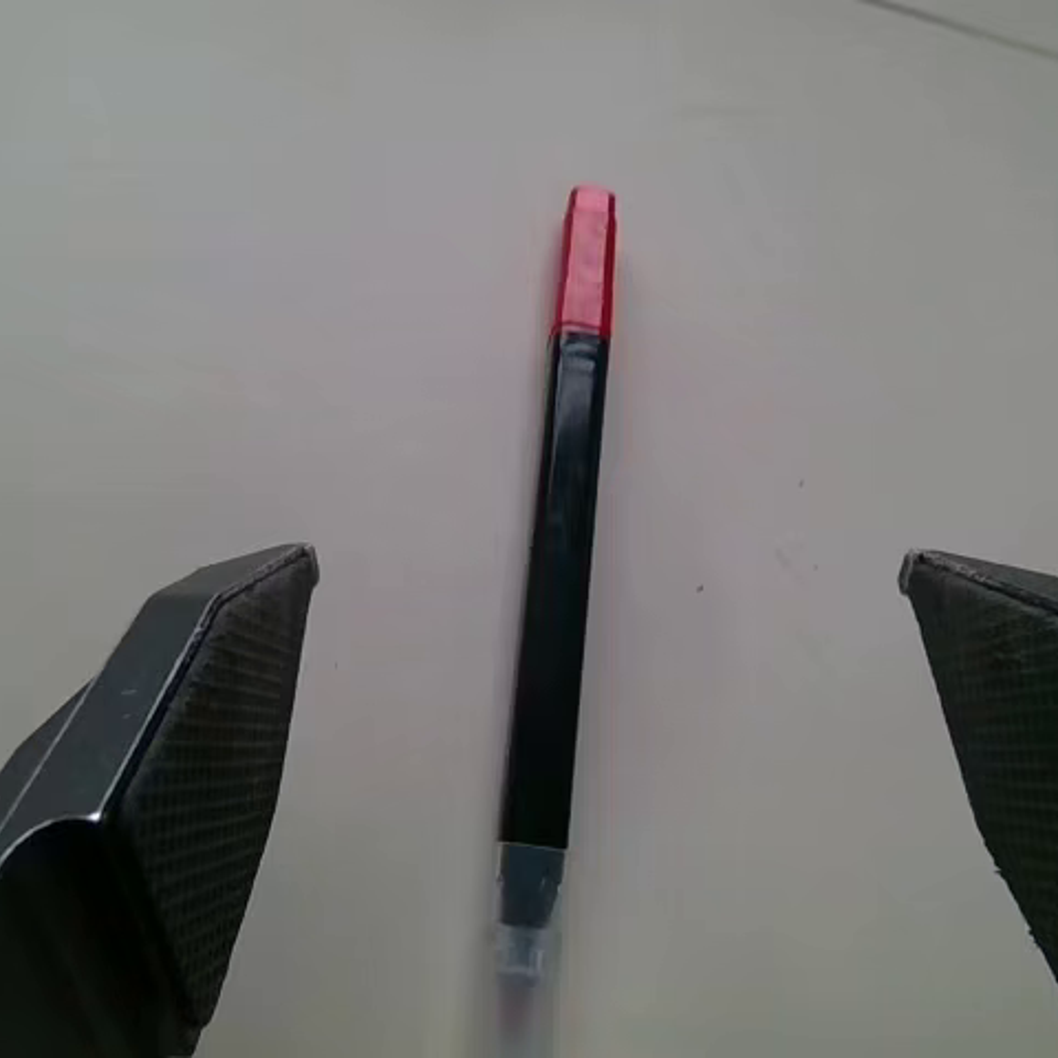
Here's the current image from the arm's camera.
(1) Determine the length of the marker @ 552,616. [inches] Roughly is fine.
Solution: 6 in.
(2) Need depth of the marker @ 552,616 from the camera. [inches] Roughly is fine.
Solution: 6 in.
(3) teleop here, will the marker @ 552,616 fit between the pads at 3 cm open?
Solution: Yes.
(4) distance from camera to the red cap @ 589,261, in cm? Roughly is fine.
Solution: 17 cm.
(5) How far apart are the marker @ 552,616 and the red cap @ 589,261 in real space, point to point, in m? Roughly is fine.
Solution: 0.07 m.
